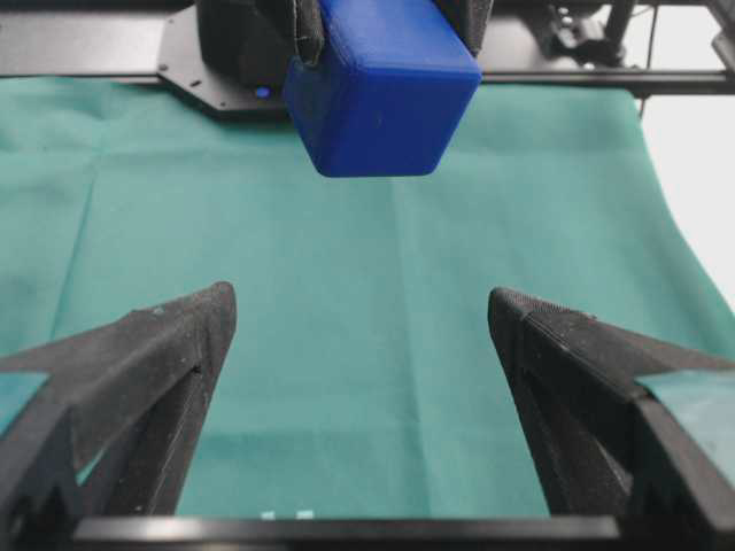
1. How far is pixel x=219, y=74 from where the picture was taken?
64.3 cm
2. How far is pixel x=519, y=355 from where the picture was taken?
14.5 cm
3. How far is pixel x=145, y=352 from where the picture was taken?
11.0 cm
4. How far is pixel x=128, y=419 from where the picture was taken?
10.3 cm
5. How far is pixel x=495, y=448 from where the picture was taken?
45.6 cm
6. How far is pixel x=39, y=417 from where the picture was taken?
8.9 cm
